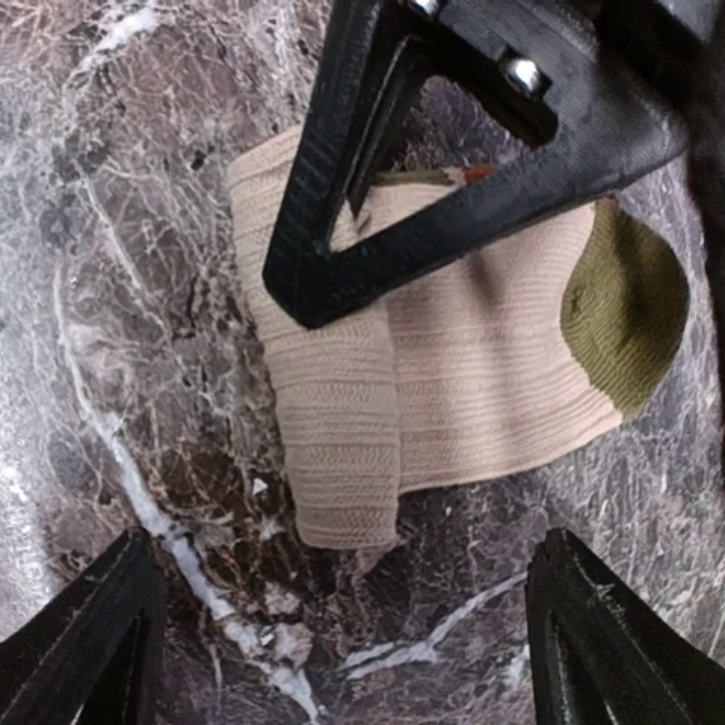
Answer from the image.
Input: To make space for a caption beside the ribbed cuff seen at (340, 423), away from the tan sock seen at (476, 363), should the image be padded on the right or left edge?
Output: left
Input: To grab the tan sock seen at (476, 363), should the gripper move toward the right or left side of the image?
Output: right
